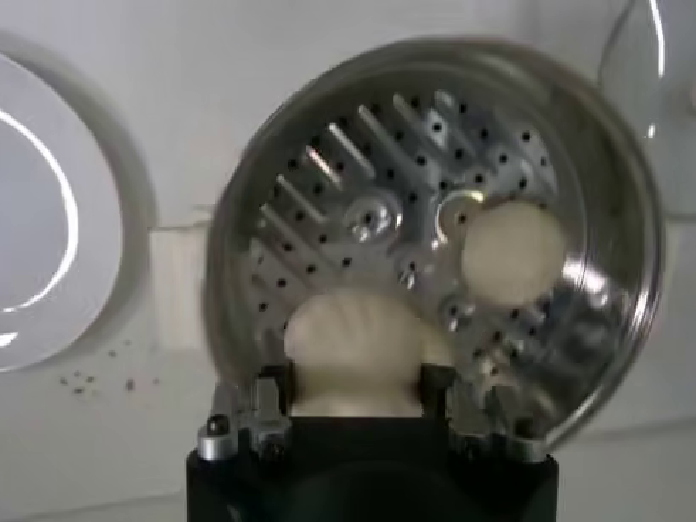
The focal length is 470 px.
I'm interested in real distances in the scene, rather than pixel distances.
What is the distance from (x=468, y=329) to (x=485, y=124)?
0.524 feet

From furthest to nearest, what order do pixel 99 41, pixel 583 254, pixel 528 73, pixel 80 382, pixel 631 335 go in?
pixel 80 382 → pixel 99 41 → pixel 583 254 → pixel 631 335 → pixel 528 73

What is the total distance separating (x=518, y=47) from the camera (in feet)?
0.858

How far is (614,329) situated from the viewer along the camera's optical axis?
34.0 centimetres

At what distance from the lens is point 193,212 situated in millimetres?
472

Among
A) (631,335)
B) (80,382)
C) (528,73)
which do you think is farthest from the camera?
(80,382)

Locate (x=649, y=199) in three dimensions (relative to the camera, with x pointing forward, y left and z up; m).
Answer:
(0.304, -0.192, 0.039)

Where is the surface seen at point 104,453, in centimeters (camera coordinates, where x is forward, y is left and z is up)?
(53.4, 28.5, -22.4)

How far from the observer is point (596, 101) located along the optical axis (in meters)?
0.278

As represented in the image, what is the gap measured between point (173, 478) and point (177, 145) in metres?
0.392

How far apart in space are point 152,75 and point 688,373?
28.72 inches

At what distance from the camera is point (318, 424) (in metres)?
0.161

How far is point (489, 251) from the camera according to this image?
34.2cm

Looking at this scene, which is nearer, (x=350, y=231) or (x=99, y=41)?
(x=350, y=231)

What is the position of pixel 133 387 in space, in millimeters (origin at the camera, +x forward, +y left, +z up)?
(517, 241, -142)

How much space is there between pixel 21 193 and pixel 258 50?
0.266 metres

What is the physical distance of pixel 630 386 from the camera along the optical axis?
614mm

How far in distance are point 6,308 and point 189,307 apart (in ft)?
0.971

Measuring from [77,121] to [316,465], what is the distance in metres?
0.411

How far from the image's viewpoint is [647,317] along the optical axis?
326 millimetres

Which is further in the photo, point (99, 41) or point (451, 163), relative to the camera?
point (99, 41)

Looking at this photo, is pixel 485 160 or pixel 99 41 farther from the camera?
pixel 99 41

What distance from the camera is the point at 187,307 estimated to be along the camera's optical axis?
304 millimetres
